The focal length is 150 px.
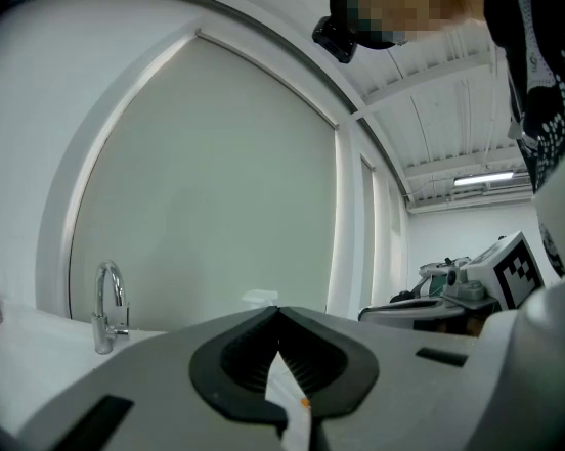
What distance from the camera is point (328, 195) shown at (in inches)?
51.35

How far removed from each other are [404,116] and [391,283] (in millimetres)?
2617

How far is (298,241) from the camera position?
102.1 centimetres

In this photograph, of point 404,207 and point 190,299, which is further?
point 404,207

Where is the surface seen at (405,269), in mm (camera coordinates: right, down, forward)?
(2663, 915, 2745)

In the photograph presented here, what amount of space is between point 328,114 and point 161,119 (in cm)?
154.0

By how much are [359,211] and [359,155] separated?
673 mm

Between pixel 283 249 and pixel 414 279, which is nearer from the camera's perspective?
pixel 283 249

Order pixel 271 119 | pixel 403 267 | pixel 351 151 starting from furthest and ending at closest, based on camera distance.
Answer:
pixel 403 267
pixel 351 151
pixel 271 119

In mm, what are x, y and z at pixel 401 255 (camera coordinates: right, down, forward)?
(2196, 520, 2410)

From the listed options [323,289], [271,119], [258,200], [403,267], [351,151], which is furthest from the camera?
[403,267]

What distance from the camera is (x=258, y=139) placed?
0.89 meters

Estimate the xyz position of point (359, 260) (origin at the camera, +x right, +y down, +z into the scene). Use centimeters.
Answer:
(65.9, 29.1, 121.7)

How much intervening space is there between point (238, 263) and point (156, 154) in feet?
2.09

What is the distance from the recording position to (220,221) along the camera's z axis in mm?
703

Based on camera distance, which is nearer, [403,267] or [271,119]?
[271,119]

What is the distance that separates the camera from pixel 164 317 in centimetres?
48.5

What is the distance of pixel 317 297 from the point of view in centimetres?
111.0

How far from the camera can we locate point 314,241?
44.44 inches

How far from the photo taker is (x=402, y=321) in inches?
4.15

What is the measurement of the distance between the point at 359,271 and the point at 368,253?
76.2 cm

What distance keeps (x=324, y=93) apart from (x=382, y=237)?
188.2 centimetres

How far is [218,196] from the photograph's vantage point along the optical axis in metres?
0.71
